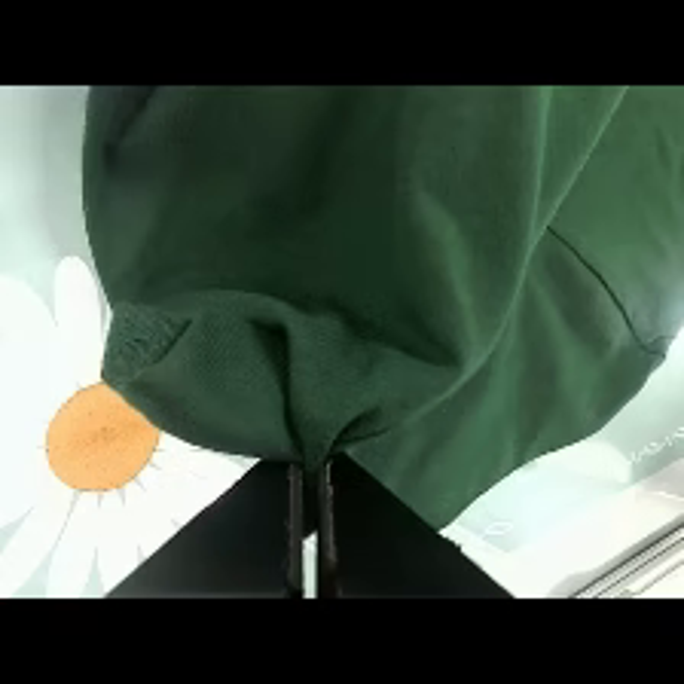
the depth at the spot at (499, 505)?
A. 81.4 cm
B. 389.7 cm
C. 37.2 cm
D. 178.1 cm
C. 37.2 cm
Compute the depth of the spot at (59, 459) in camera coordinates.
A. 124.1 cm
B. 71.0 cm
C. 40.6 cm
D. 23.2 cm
D. 23.2 cm
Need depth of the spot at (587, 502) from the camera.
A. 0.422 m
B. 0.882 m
A. 0.422 m
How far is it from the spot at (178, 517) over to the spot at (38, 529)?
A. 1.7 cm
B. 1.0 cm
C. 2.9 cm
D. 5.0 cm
D. 5.0 cm
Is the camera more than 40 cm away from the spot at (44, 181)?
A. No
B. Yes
A. No
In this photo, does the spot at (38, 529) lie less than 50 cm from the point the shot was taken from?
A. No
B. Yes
B. Yes
